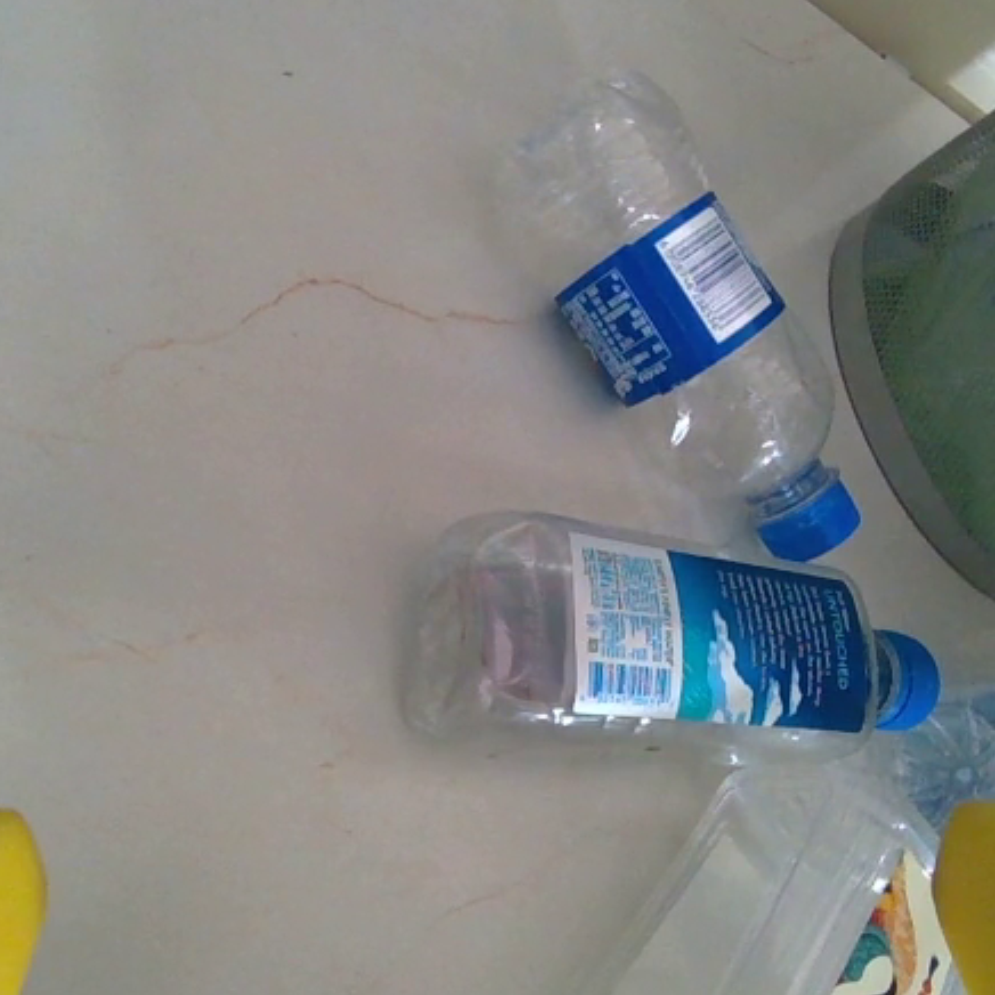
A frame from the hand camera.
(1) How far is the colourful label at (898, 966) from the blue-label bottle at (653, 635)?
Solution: Approx. 9.1 cm
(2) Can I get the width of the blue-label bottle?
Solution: Approx. 4.8 cm
